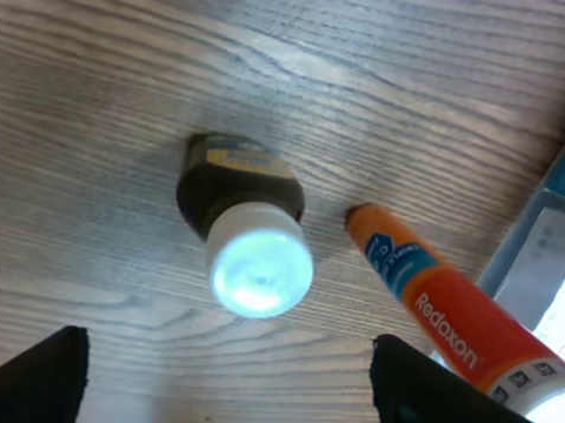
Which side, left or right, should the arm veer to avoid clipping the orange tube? Left.
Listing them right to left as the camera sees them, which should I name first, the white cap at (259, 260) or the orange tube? The orange tube.
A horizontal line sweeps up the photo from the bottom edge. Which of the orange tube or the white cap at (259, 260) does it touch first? The orange tube.
